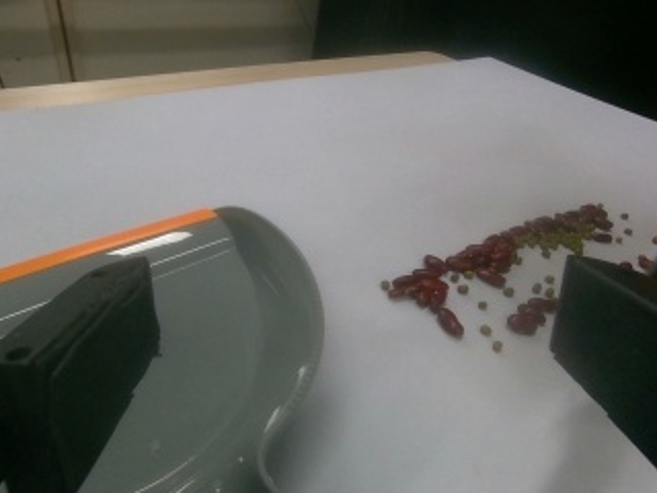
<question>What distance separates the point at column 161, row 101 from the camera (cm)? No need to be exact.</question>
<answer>37 centimeters</answer>
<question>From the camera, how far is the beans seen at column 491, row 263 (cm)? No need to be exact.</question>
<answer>26 centimeters</answer>
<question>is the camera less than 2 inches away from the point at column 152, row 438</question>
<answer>nope</answer>
